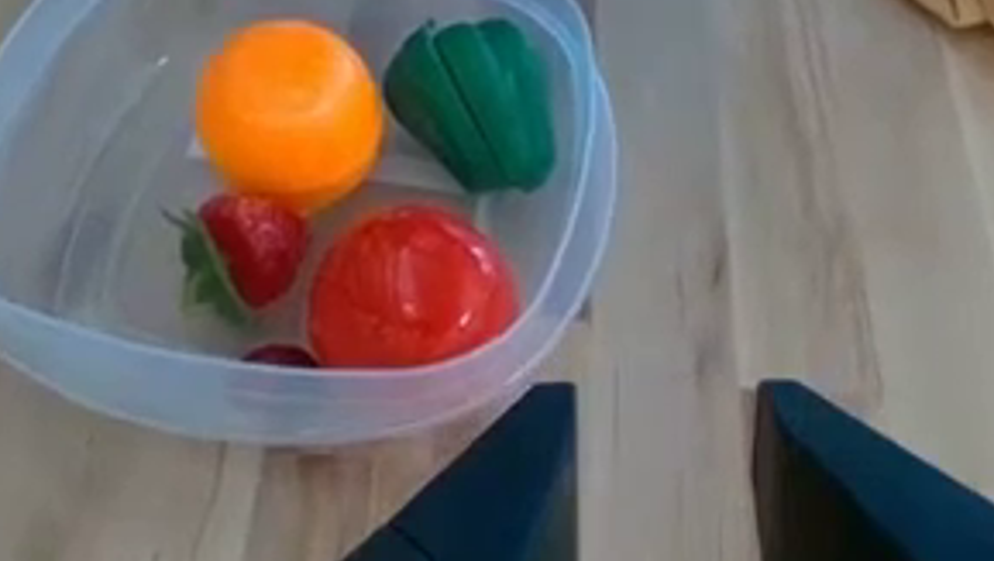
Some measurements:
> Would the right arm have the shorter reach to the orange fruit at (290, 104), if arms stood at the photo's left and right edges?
No.
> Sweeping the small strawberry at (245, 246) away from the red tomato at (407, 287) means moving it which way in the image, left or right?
Left.
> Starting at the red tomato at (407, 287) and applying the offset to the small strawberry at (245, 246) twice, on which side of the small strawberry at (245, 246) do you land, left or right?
Left.
